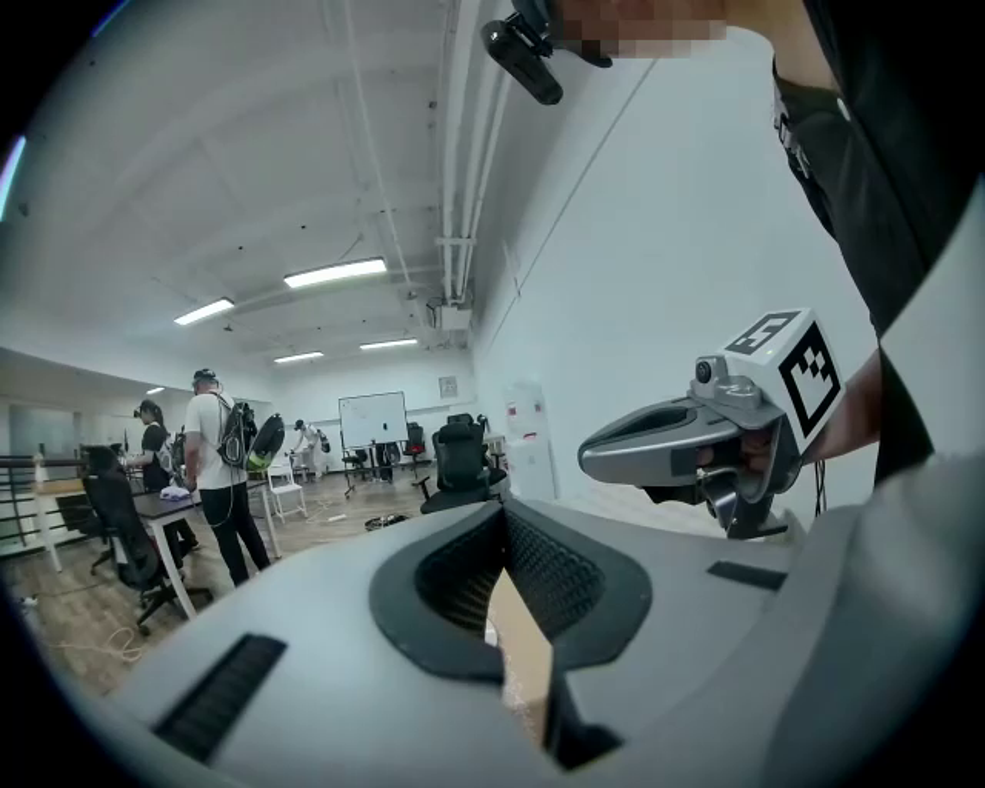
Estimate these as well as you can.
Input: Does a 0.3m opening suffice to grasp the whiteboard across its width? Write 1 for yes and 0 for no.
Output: 0
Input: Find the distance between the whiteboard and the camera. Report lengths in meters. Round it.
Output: 4.0m
